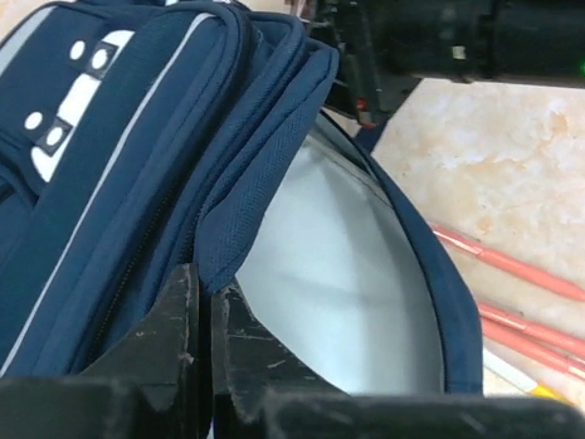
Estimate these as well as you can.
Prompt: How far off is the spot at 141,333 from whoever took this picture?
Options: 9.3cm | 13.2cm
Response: 9.3cm

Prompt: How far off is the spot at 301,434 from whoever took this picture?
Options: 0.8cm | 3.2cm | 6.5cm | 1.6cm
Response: 3.2cm

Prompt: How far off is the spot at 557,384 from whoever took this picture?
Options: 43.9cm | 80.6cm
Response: 43.9cm

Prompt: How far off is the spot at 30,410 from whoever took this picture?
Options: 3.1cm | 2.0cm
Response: 3.1cm

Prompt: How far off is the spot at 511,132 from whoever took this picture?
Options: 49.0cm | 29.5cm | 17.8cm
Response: 49.0cm

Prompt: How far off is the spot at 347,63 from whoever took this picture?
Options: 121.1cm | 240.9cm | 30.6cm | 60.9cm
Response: 30.6cm

